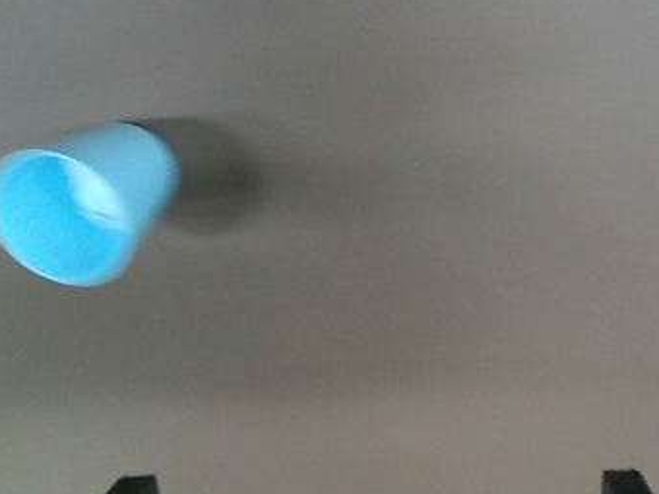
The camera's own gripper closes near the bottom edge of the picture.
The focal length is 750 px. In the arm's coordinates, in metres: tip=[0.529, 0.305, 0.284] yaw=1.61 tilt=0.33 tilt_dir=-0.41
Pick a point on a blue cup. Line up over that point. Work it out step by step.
Blue cup: at (82, 212)
Spot straight below the gripper: (487, 108)
Gap right in the picture ≈ -0.230 m
Gap up in the picture ≈ -0.056 m
Picture right, in the arm's axes = (cos(yaw), sin(yaw)) = (cos(1.61), sin(1.61)) = (-0.039, 0.999)
Picture up, in the arm's axes = (-sin(yaw), cos(yaw)) = (-0.999, -0.039)
Move = gap right * picture right + gap up * picture up = -0.230 * (-0.039, 0.999) + (-0.056) * (-0.999, -0.039) = (0.065, -0.228) m
New position = tip + move = (0.529, 0.305) + (0.065, -0.228) = (0.594, 0.077) m
Length of the move = sqrt(0.065^2 + (-0.228)^2) = 0.237 m
Lined up before moving (within 0.02 m)? 0.237 >= 0.02, so no
